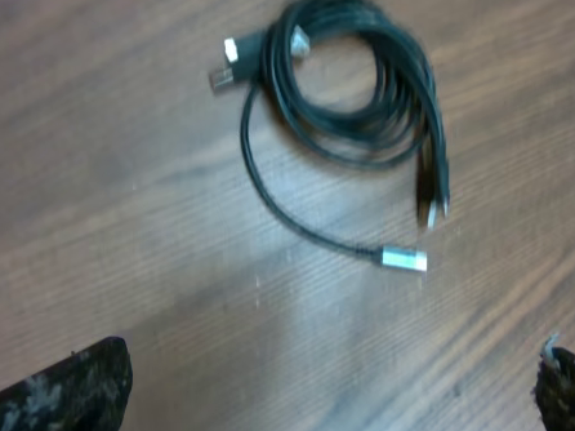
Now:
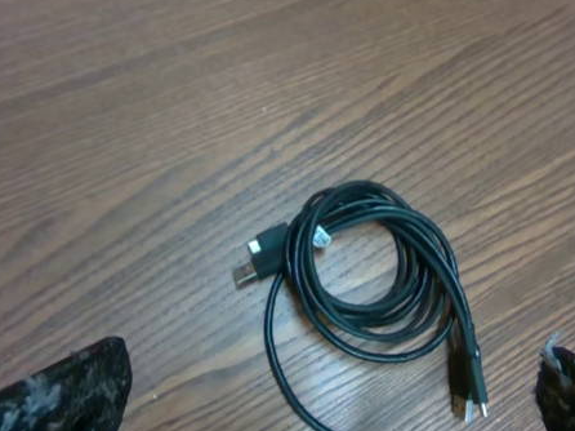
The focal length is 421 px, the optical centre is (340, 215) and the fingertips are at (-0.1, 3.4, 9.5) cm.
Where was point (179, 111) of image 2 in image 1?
out of view
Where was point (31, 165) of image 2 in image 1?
out of view
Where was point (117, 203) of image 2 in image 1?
out of view
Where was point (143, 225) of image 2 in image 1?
[118, 25]
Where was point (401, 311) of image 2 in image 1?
[379, 125]
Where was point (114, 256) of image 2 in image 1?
[87, 54]
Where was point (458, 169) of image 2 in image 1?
out of view
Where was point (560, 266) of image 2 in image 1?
[537, 101]
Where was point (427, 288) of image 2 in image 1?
[404, 106]
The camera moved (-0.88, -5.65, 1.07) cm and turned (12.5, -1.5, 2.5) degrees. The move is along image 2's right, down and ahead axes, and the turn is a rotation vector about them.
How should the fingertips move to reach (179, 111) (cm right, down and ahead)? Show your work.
Match in image 1: out of view, so can't triangulate
Depth ≈ 28.8 cm
Right of the camera = (x - centre x) × depth / focal length = (179 - 340) × 28.8 / 421 = -11.0 cm
Down from the camera = (y - centre y) × depth / focal length = (111 - 215) × 28.8 / 421 = -7.1 cm
From the fingertips = (right, down, depth) - fingertips = (-11.0, -7.1, 28.8) - (-0.1, 3.4, 9.5) = (-10.9, -10.5, 19.3) cm
Would the fingertips close on that exact spot? no
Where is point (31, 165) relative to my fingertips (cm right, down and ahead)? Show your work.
Match in image 1: out of view, so can't triangulate
Depth ≈ 25.9 cm
Right of the camera ≈ -19.3 cm
Down from the camera ≈ -3.1 cm
From the fingertips = (right, down, depth) - fingertips = (-19.3, -3.1, 25.9) - (-0.1, 3.4, 9.5) = (-19.2, -6.5, 16.4) cm
Would the fingertips close on that exact spot? no
